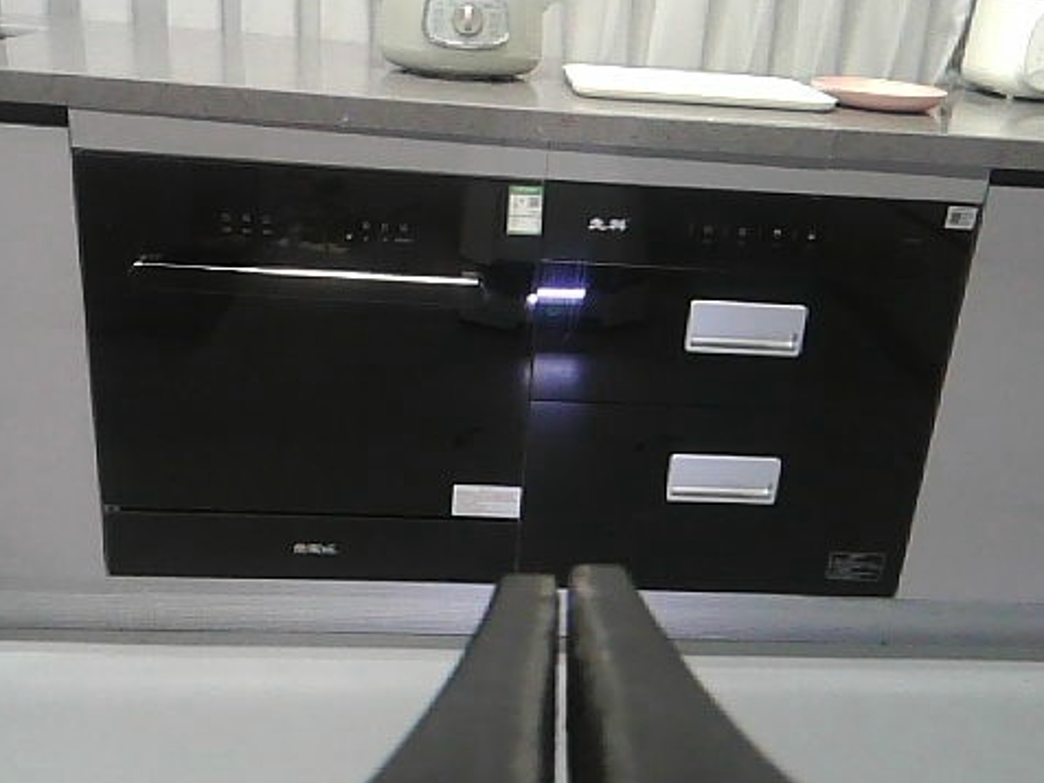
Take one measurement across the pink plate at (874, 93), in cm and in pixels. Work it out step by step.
True size ≈ 18.7 cm
Edge pixels: (812, 87), (940, 101)
Size in the image = √((940 − 812)² + (101 − 87)²) = 129 px
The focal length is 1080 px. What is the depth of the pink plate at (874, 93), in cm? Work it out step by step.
Distance from the camera = focal length × true size / size in the image = 1080 × 18.7 / 129 = 156.6 cm
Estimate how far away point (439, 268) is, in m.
1.428
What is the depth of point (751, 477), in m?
1.585
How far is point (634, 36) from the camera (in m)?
1.949
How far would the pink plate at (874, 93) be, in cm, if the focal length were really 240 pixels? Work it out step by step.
Distance from the camera = focal length × true size / size in the image = 240 × 18.7 / 129 = 34.8 cm
